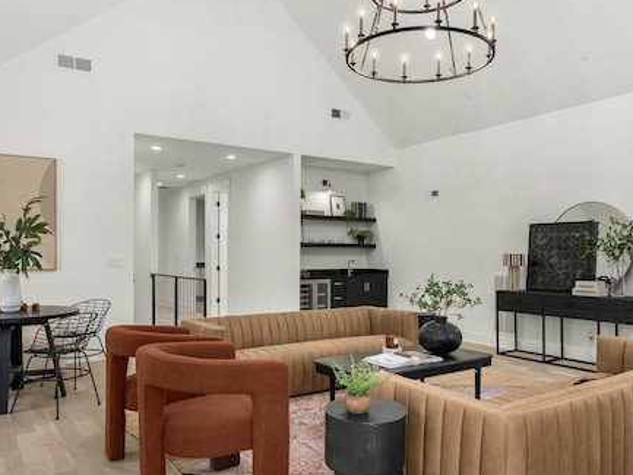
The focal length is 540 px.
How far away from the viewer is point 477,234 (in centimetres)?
763

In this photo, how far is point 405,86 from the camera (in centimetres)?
770

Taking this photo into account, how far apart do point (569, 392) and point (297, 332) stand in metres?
3.36

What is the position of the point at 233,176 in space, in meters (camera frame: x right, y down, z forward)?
(-1.46, -1.08, 9.64)

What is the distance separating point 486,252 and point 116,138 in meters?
5.07

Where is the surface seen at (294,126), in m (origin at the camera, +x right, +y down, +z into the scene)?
(-0.31, -1.62, 7.91)

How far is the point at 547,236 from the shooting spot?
6.54 meters

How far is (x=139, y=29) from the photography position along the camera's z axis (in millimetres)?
6688

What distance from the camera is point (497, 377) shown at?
530cm

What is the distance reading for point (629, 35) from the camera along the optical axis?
528cm

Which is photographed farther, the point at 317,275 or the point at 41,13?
the point at 317,275

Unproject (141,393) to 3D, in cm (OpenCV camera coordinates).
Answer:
(-84, 75, 260)

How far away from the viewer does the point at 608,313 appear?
5512 millimetres

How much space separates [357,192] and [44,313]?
6120 mm

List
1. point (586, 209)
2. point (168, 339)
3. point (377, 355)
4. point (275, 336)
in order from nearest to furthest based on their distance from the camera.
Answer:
point (168, 339), point (377, 355), point (275, 336), point (586, 209)

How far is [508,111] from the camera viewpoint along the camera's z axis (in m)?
7.08

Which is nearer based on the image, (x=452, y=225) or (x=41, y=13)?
(x=41, y=13)

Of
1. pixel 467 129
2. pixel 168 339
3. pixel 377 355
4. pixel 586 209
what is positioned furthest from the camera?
pixel 467 129

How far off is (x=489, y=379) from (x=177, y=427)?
3585 millimetres

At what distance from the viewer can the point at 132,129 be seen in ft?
21.8

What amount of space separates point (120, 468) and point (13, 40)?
432cm

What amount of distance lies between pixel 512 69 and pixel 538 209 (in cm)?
179
